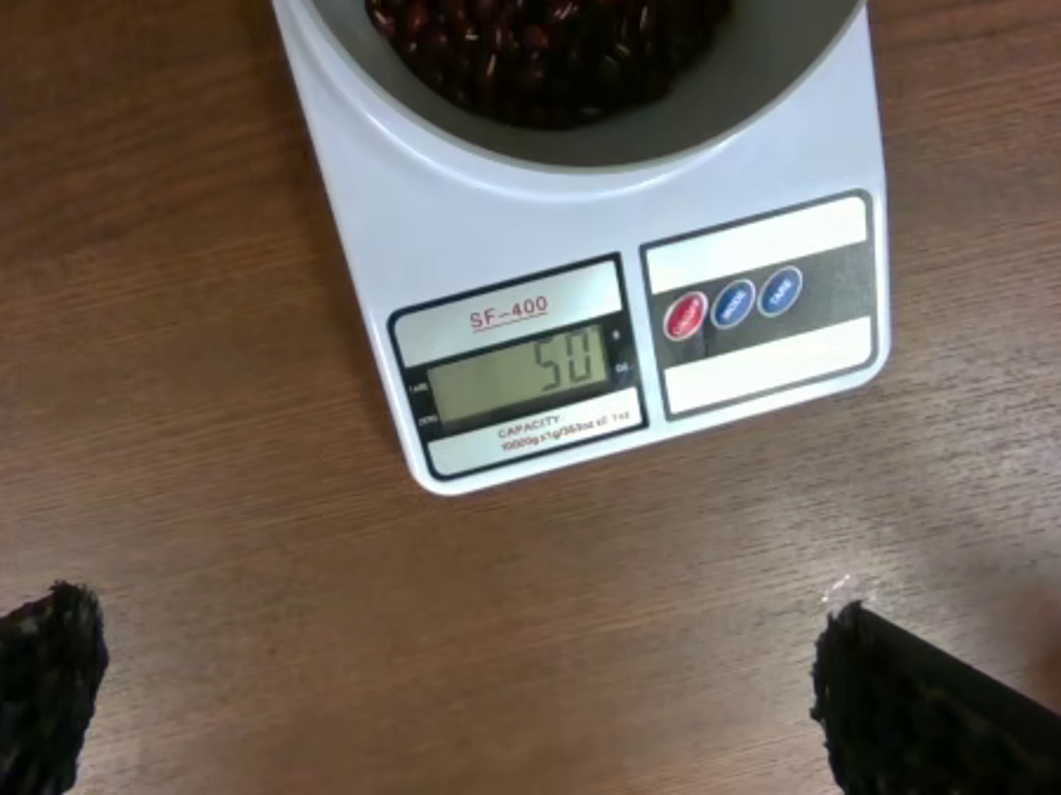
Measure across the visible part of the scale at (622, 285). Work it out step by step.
True size ≈ 15.6 cm
Edges: (336, 221), (884, 217)
Size in pixels = √((884 − 336)² + (221 − 217)²) = 548 px
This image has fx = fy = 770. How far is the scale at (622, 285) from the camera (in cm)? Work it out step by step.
Distance = focal length × true size ÷ size in pixels = 770 × 15.6 ÷ 548 = 21.9 cm
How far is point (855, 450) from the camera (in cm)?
25.9
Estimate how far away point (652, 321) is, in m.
0.223
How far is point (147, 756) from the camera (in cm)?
26.6
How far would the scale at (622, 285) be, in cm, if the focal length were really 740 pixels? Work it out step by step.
Distance = focal length × true size ÷ size in pixels = 740 × 15.6 ÷ 548 = 21.1 cm
